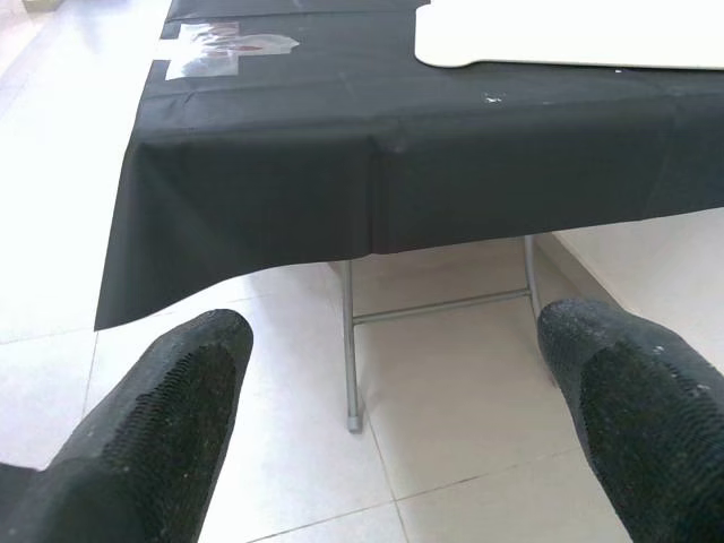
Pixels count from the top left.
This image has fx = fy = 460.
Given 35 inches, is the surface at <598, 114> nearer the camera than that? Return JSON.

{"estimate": true}

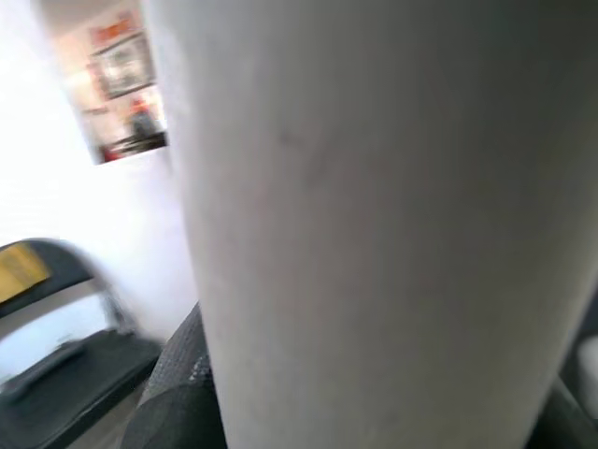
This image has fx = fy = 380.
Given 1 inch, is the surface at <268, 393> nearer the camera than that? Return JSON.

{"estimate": false}

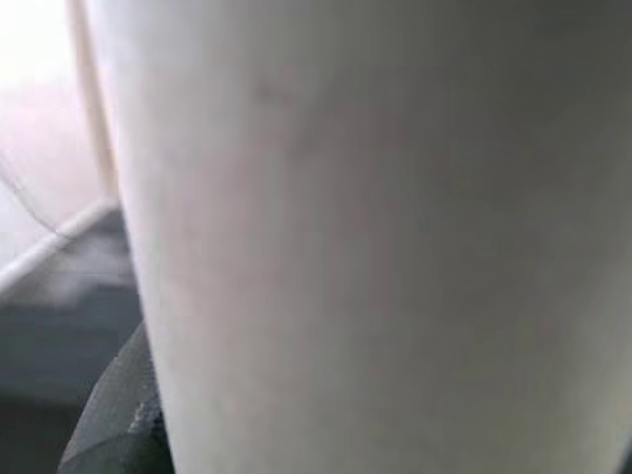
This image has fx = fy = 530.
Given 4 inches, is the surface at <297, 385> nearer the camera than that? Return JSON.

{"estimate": true}

